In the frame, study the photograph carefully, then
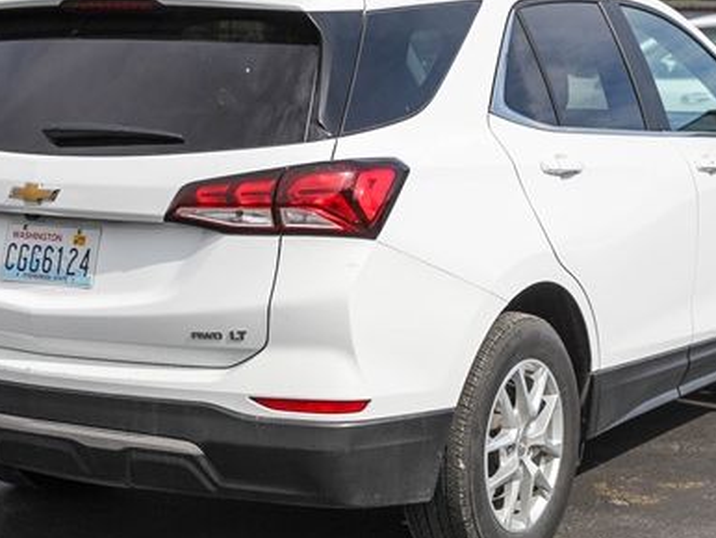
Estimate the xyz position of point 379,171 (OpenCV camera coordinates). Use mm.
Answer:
(55, -253, 3674)

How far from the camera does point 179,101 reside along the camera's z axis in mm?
3809

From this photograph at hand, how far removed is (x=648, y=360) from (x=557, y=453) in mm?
690

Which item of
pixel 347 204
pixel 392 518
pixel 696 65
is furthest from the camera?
pixel 696 65

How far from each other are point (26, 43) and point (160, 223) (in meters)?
0.87

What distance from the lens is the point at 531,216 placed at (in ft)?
13.7

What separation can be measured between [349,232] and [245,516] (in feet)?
5.24

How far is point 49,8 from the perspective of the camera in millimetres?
4185

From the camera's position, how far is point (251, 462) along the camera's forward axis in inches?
144

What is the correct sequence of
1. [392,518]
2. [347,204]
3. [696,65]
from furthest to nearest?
[696,65] > [392,518] > [347,204]

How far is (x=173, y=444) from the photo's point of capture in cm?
369

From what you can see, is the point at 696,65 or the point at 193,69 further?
the point at 696,65

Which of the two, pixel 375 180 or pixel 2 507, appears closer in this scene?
pixel 375 180

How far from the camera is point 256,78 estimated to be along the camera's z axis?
377 centimetres

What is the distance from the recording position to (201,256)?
3.66m

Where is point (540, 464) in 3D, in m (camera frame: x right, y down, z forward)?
(0.56, 0.60, 4.37)

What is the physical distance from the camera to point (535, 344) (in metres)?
4.16

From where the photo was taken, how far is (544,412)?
14.2 ft

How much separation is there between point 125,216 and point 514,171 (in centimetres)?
116

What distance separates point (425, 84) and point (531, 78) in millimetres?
571

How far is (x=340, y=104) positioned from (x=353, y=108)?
1.6 inches

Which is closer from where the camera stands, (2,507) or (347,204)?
(347,204)

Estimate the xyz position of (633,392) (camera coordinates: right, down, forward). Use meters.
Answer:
(0.94, 0.42, 4.82)
